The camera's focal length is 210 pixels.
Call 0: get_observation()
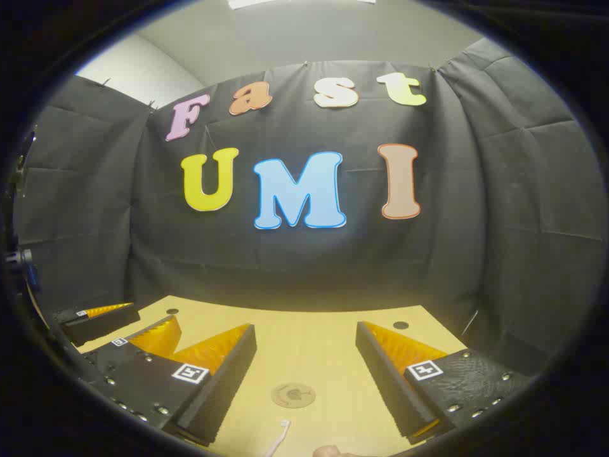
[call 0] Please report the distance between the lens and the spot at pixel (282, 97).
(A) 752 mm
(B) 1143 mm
(A) 752 mm

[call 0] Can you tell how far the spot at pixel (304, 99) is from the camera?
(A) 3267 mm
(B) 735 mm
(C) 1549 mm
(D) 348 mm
(B) 735 mm

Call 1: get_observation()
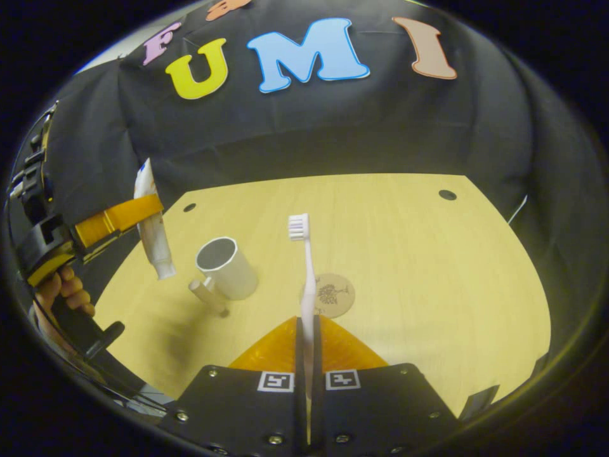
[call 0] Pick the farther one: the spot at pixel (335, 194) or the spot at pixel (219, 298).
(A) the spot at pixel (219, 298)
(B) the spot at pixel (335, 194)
(A) the spot at pixel (219, 298)

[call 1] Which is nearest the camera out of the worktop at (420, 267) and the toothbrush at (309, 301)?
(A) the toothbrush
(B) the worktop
(A) the toothbrush

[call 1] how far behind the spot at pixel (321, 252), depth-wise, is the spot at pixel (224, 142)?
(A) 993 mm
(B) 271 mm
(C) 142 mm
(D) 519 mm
(B) 271 mm

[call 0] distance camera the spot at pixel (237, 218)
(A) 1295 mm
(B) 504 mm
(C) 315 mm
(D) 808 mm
(D) 808 mm

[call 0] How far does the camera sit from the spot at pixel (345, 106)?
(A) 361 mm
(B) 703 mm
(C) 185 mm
(B) 703 mm

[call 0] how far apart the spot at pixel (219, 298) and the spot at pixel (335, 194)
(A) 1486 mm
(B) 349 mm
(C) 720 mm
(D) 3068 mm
(C) 720 mm

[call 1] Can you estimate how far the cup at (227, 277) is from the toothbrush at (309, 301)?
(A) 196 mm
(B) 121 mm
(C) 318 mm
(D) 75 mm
(A) 196 mm

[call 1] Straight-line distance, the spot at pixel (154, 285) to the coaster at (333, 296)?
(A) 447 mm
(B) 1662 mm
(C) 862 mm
(A) 447 mm

